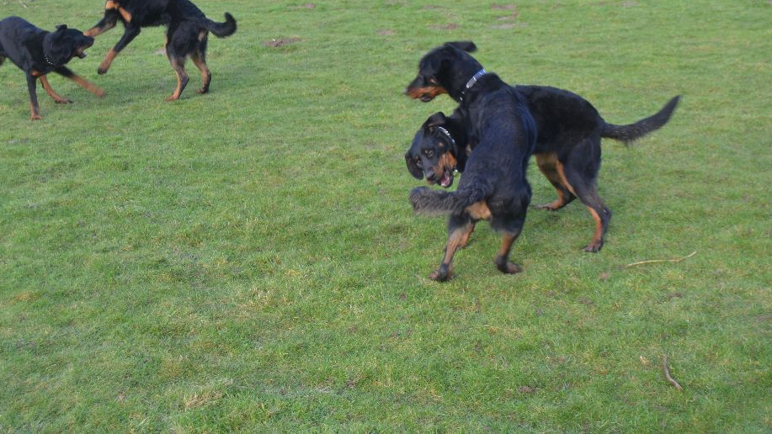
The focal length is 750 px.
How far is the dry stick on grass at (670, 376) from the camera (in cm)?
392.8
